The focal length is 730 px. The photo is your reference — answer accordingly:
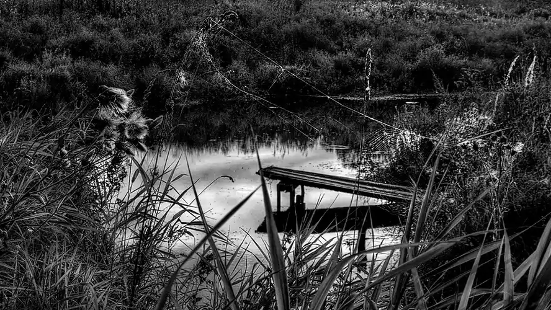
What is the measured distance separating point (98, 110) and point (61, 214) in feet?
2.68

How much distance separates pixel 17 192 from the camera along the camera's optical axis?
306cm

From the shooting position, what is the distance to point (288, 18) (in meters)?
21.3

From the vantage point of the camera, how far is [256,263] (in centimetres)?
253

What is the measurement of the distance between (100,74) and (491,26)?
13364mm

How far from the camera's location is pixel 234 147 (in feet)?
35.2

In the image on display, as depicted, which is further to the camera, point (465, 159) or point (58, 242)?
point (465, 159)

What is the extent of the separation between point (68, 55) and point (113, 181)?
1275 centimetres

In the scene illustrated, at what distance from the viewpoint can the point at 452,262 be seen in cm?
167

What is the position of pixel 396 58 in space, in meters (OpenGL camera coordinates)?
(2.84, 2.31, -17.80)

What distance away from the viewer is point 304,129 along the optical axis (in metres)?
12.3

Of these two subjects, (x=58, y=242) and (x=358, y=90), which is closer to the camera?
(x=58, y=242)

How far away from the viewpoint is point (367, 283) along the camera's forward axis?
1549mm

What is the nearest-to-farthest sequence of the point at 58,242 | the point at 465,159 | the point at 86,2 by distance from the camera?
the point at 58,242, the point at 465,159, the point at 86,2

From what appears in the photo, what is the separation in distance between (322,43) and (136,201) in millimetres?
15572

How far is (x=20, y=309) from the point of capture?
2.98 meters

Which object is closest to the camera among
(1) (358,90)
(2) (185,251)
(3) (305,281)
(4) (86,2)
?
(3) (305,281)

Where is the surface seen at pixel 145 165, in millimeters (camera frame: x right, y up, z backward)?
(-920, -74, -5149)

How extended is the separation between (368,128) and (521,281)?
926cm

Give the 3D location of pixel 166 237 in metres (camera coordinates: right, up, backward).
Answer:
(-0.59, -0.44, -3.96)

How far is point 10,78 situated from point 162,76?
3127 millimetres

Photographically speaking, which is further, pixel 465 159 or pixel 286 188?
pixel 286 188

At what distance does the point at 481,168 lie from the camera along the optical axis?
5617 millimetres
